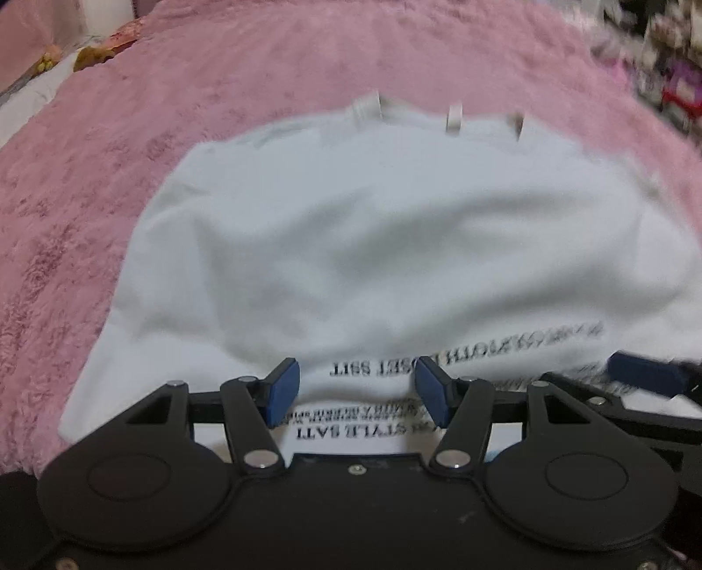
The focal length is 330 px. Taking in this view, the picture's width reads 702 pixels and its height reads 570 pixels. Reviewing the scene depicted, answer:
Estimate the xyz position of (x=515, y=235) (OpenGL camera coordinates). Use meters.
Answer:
(0.087, 0.028, -0.164)

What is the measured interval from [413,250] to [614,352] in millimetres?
127

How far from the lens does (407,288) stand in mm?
161

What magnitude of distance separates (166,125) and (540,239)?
37.0 centimetres

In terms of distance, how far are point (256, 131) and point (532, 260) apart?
0.769ft

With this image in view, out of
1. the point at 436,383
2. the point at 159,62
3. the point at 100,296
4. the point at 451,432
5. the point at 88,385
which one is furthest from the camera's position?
the point at 159,62

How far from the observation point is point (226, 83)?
0.347 m

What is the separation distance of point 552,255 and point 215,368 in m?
0.183

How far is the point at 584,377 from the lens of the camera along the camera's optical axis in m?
0.130

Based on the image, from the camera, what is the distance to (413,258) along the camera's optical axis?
16.8 cm

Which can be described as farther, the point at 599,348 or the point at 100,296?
the point at 100,296

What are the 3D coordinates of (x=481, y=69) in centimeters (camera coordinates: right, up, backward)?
(17.7, 30.8, -36.7)

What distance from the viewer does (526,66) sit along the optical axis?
15.81 inches

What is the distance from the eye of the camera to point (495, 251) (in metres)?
0.163

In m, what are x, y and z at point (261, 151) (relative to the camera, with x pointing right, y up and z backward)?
(-0.074, 0.103, -0.229)

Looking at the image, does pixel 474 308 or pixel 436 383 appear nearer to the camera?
pixel 436 383

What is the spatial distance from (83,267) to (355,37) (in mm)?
549

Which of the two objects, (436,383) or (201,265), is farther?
(201,265)

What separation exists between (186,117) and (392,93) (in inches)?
9.09

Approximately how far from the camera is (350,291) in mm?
165

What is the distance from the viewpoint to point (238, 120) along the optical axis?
283 millimetres

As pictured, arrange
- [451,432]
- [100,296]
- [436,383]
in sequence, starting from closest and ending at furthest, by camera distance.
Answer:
[451,432] → [436,383] → [100,296]

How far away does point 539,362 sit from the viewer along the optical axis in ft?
0.440
